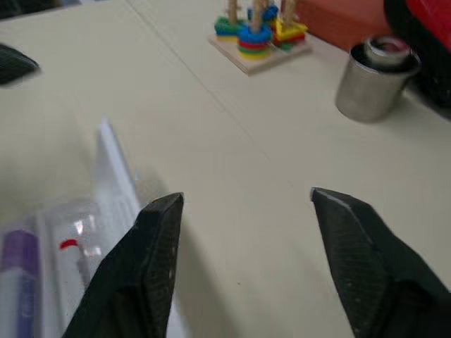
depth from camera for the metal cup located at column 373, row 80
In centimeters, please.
30.9 centimeters

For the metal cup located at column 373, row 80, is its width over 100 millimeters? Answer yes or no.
no

